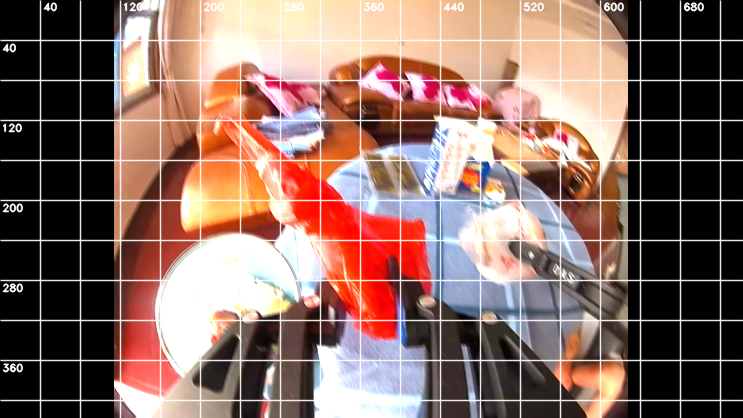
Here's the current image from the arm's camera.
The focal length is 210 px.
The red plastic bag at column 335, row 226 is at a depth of 0.10 m.
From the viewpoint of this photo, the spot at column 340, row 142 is 0.93 m away.
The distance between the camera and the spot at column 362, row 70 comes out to 1.96 m.
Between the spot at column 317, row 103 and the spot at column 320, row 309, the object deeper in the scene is the spot at column 317, row 103.
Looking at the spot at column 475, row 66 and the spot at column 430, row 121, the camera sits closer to the spot at column 430, row 121.
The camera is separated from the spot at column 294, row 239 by 0.28 m.
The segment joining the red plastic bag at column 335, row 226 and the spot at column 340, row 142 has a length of 0.90 m.
